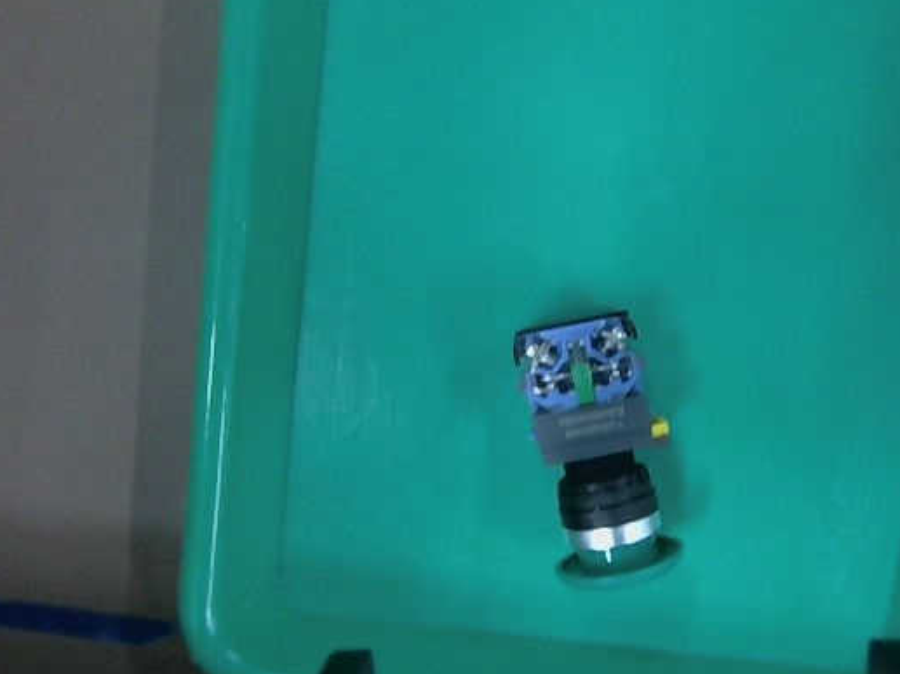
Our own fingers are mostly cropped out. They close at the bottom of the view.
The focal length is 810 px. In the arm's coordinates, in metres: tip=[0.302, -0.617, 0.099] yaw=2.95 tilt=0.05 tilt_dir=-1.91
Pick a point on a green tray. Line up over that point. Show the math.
Green tray: pixel (824, 166)
Spot straight below the gripper: (596, 558)
Offset right in the picture ≈ 0.073 m
Offset up in the picture ≈ 0.112 m
Picture right, in the arm's axes = (cos(yaw), sin(yaw)) = (cos(2.95), sin(2.95)) = (-0.982, 0.190)
Picture up, in the arm's axes = (-sin(yaw), cos(yaw)) = (-0.190, -0.982)
Move = offset right × picture right + offset up × picture up = 0.073 × (-0.982, 0.190) + 0.112 × (-0.190, -0.982) = (-0.093, -0.096) m
Target = tip + move = (0.302, -0.617) + (-0.093, -0.096) = (0.209, -0.713) m
Distance to move = √((-0.093)² + (-0.096)²) = 0.134 m
Lined up before the move (within 0.02 m)? 0.134 ≥ 0.02, so no
